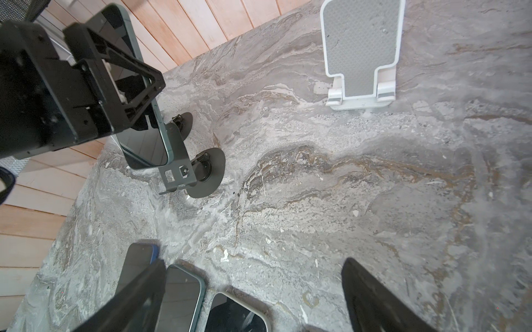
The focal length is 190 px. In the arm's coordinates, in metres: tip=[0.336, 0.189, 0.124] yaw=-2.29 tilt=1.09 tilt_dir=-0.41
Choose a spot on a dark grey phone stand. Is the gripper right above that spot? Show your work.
Dark grey phone stand: pixel (179, 161)
Spot straight below the gripper: (309, 274)
Gap right in the image ~ -0.131 m
Gap up in the image ~ 0.122 m
Image right, in the arm's axes = (cos(yaw), sin(yaw)) = (cos(-2.29), sin(-2.29)) = (-0.659, -0.752)
Image up, in the arm's axes = (-sin(yaw), cos(yaw)) = (0.752, -0.659)
Move = gap right * image right + gap up * image up = -0.131 * (-0.659, -0.752) + 0.122 * (0.752, -0.659) = (0.178, 0.018) m
Goal = tip + move = (0.336, 0.189) + (0.178, 0.018) = (0.514, 0.207) m
Distance to move = sqrt(0.178**2 + 0.018**2) = 0.179 m
Lined up (within 0.02 m)? 0.179 >= 0.02, so no
